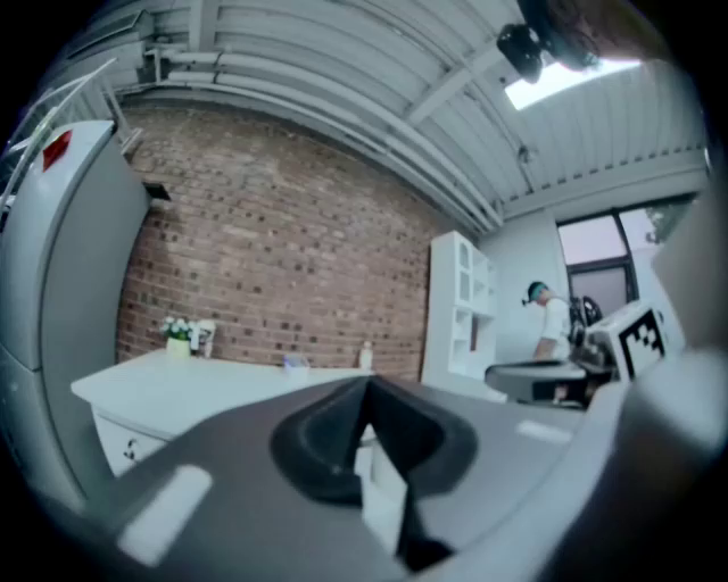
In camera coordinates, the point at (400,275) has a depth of 1.37 m.
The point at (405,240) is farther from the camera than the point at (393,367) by 0.20 m.
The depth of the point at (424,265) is 1.55 m.
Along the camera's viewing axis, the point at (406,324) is 1.35 m out.
